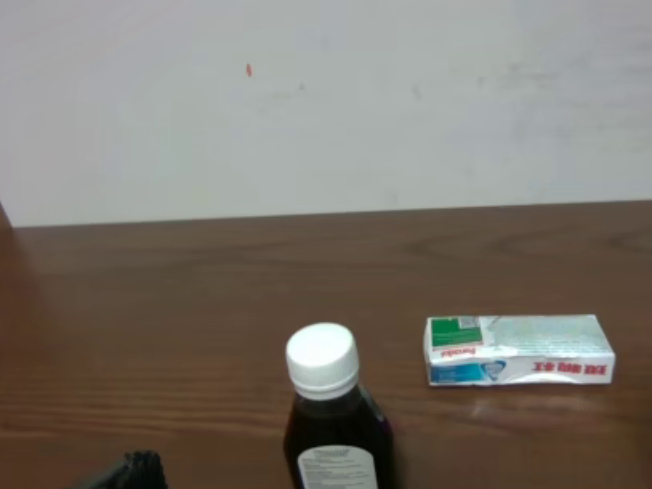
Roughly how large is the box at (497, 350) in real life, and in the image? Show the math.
Actual size ≈ 11.9 cm
Opposite edges: (425, 351), (611, 349)
Size in the image = sqrt((611 - 425)^2 + (351 - 349)^2) = 186 px
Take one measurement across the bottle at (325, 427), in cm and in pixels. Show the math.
Actual size ≈ 4.7 cm
Opposite edges: (287, 430), (388, 423)
Size in the image = sqrt((388 - 287)^2 + (430 - 423)^2) = 101 px
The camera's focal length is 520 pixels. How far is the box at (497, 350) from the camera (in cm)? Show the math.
Depth = focal length * actual size / size in the image = 520 * 11.9 / 186 = 33.3 cm
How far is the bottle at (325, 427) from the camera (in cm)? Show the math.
Depth = focal length * actual size / size in the image = 520 * 4.7 / 101 = 24.2 cm
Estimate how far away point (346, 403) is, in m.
0.23
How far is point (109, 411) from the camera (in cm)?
35.6
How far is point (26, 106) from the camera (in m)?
0.57
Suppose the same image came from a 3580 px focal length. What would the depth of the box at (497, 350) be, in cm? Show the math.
Depth = focal length * actual size / size in the image = 3580 * 11.9 / 186 = 229.0 cm
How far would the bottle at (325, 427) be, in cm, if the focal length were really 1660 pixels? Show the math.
Depth = focal length * actual size / size in the image = 1660 * 4.7 / 101 = 77.2 cm
